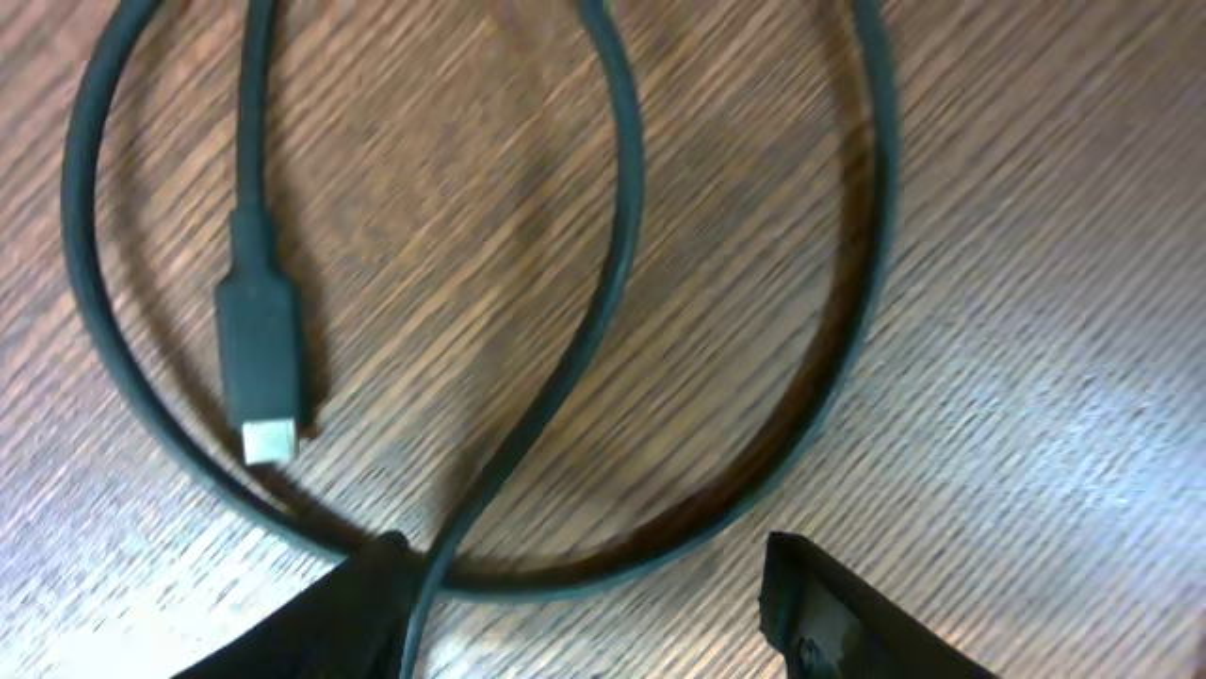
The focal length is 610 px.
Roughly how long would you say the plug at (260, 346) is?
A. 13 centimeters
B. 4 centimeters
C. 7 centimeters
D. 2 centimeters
B
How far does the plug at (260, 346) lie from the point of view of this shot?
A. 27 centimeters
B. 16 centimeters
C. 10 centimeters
C
